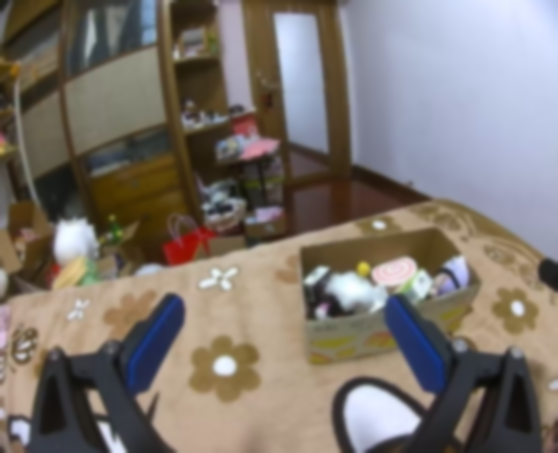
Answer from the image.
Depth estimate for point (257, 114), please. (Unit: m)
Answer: 1.83
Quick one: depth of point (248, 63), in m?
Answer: 1.60
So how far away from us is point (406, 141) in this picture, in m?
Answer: 1.57
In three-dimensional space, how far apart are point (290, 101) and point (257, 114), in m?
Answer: 0.35
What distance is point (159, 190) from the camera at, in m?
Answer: 1.35
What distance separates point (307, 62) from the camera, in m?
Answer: 1.77
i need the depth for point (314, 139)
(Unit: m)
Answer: 2.15
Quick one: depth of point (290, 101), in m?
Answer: 1.93
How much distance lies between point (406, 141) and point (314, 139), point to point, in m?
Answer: 0.88
